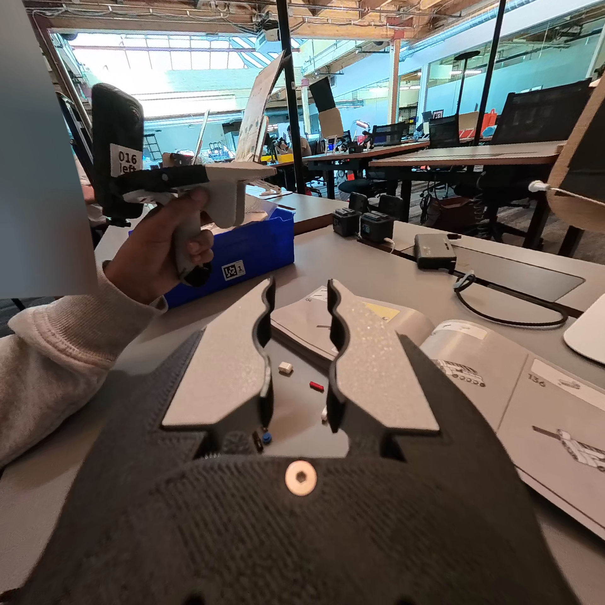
**Question:** What depth would a depth sensor at the camera report for the blue bin at pixel (242,252)? Reply in plain English.
**Answer:** The camera is separated from the blue bin at pixel (242,252) by 46 cm.

**Question:** How long would a straight line from the open booklet at pixel (491,409) to the blue bin at pixel (242,252) be? Reply in plain English.
**Answer:** The blue bin at pixel (242,252) lies at a distance from the open booklet at pixel (491,409) of about 41 cm.

**Question:** The point at (203,231) is further than the open booklet at pixel (491,409) by how much? Reply in plain English.
**Answer:** The camera's distance to the point at (203,231) is greater than its distance to the open booklet at pixel (491,409) by 9 cm.

**Question:** From where this photo was taken, how far away is the point at (181,497)? Reply in plain English.
**Answer:** Seen from the camera, the point at (181,497) lies at a depth of 5 cm.

**Question:** Find the depth of the point at (536,329). Reply in plain English.
**Answer:** The scene depth at the point at (536,329) is 29 cm.

**Question:** How far from the camera would you say the point at (474,288) is? Reply in plain English.
**Answer:** The camera sees the point at (474,288) at a depth of 38 cm.

**Question:** How far is the point at (264,151) from where the picture was taken? Reply in plain English.
**Answer:** The estimated depth of the point at (264,151) from the camera is 457 cm.

**Question:** Tell me the distance between the camera and the point at (66,32). Reply in plain English.
**Answer:** As far as I can tell, the point at (66,32) is 389 cm from the camera.

